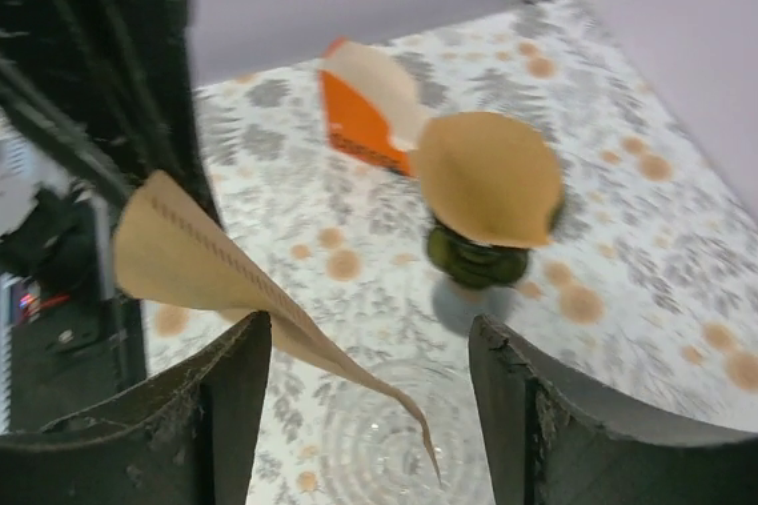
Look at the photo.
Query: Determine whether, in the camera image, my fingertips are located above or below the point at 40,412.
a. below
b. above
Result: b. above
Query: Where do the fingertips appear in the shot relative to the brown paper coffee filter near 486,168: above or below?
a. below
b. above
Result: a. below
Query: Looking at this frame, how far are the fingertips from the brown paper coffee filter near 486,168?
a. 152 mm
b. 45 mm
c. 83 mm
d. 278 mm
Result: d. 278 mm
